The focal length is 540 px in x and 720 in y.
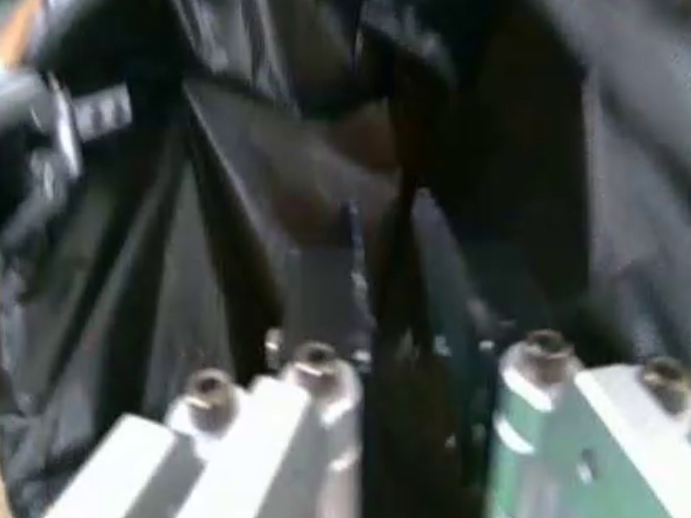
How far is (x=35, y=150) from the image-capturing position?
0.206 metres

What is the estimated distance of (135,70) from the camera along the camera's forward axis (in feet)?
0.735

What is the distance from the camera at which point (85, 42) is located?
21.2 centimetres

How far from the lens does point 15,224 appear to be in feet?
0.655

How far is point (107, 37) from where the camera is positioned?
0.215 metres

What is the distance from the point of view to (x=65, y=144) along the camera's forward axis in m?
0.209

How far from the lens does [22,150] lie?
20.2 centimetres
